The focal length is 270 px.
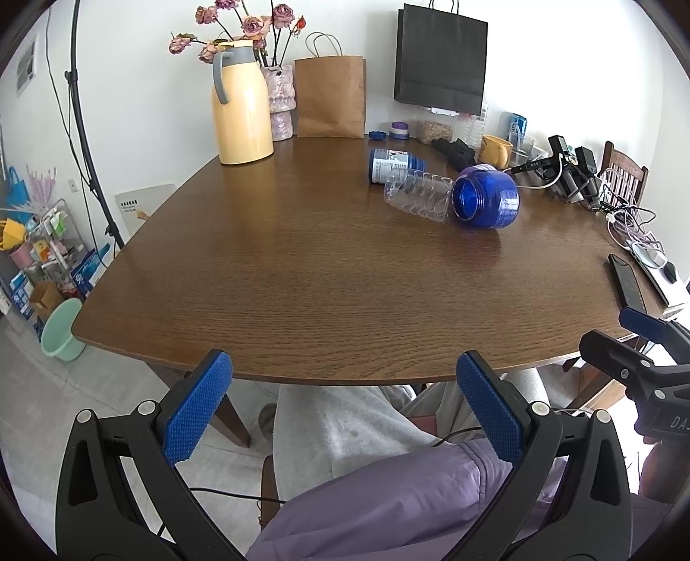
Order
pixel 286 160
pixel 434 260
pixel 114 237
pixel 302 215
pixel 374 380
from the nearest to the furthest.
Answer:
pixel 374 380, pixel 434 260, pixel 302 215, pixel 286 160, pixel 114 237

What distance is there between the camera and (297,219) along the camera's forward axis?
1.196ft

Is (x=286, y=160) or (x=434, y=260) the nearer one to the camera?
(x=434, y=260)

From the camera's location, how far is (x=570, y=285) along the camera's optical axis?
269 mm

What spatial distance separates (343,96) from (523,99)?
630mm

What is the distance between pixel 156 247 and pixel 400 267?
1.115 feet

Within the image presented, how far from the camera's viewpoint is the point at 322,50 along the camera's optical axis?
1.895ft

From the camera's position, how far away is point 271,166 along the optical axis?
53.3 centimetres

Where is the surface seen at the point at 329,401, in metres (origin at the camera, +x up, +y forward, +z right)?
(-0.169, 0.328, -0.017)

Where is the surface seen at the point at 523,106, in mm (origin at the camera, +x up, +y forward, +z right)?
(587, 623, 634)

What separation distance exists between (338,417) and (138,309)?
27.9 centimetres

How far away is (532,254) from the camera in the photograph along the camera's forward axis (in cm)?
31.7

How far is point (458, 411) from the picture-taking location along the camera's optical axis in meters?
0.37

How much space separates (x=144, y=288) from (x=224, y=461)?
2.657ft

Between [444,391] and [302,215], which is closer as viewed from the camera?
[302,215]

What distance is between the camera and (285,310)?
0.804ft

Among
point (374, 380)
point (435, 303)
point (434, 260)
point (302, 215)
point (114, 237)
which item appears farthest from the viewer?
point (114, 237)

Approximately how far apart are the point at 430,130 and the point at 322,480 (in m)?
0.84

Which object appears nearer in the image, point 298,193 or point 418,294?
point 418,294

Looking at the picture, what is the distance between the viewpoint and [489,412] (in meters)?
0.07

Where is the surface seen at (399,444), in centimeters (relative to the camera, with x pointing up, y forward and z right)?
(-21.2, 27.9, 7.1)

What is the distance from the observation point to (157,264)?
291 mm

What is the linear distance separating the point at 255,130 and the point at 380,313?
0.52 metres
